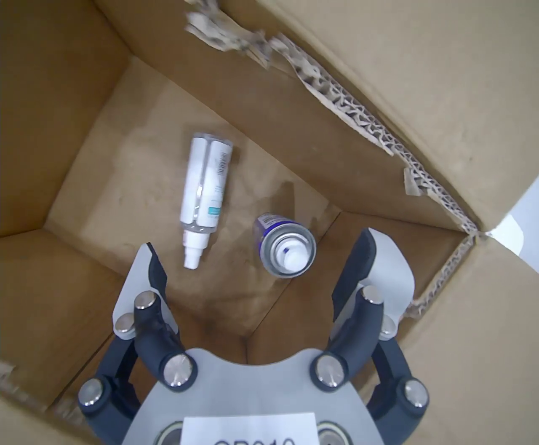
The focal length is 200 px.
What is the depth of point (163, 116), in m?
0.224
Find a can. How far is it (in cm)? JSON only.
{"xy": [284, 248], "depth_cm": 16.2}
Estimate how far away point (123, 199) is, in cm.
23.4
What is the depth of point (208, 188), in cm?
20.7
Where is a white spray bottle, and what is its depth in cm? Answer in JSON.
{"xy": [204, 185], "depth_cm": 20.6}
